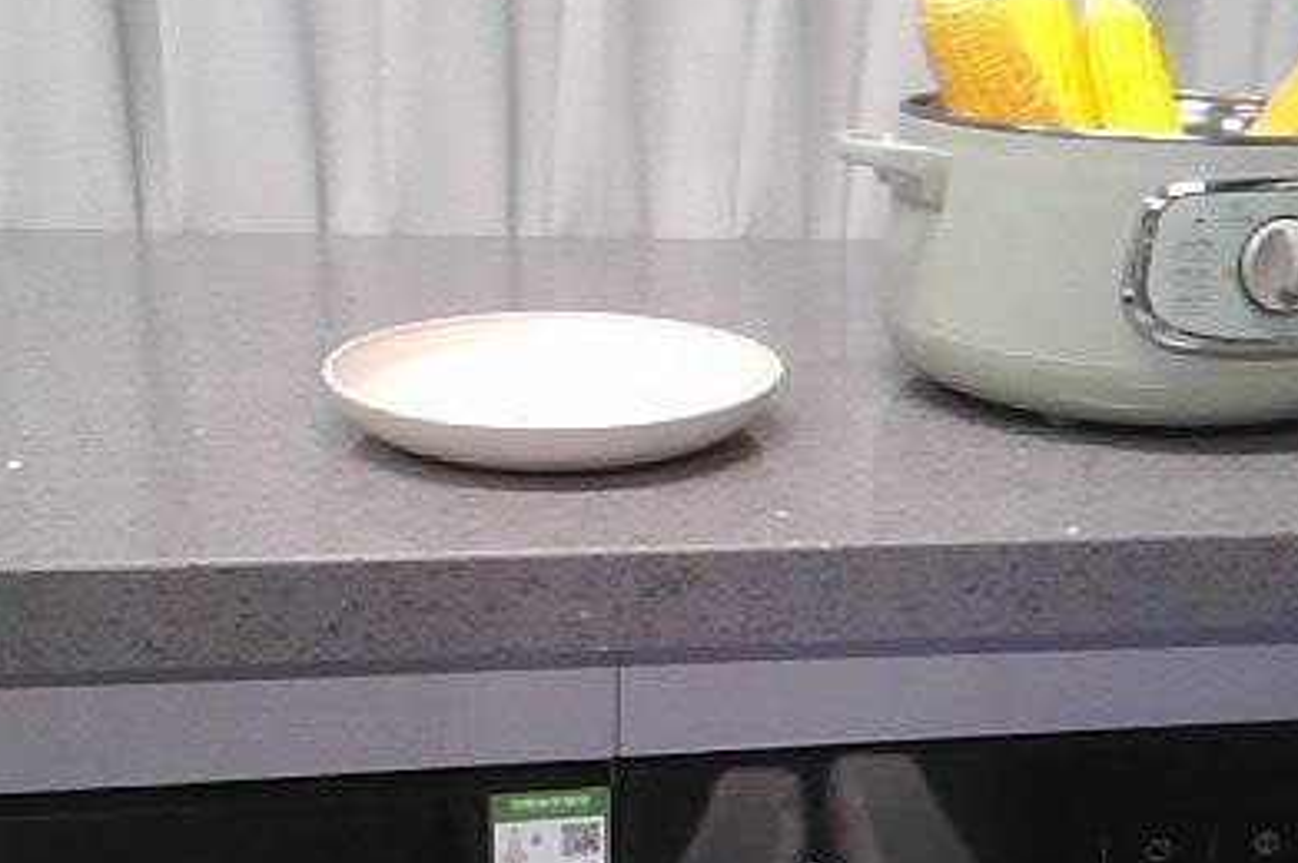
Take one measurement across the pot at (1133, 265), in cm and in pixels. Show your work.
Actual size ≈ 12.2 cm
Edge pixels: (1132, 423), (1135, 134)
Size in pixels = √((1135 - 1132)² + (423 - 134)²) = 289 px
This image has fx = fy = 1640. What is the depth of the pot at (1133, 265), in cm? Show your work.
Depth = focal length · actual size / size in pixels = 1640 · 12.2 / 289 = 69.2 cm
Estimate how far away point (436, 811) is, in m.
0.604
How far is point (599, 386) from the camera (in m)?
0.754
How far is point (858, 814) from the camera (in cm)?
10.6
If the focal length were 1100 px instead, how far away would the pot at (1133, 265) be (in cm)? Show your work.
Depth = focal length · actual size / size in pixels = 1100 · 12.2 / 289 = 46.4 cm
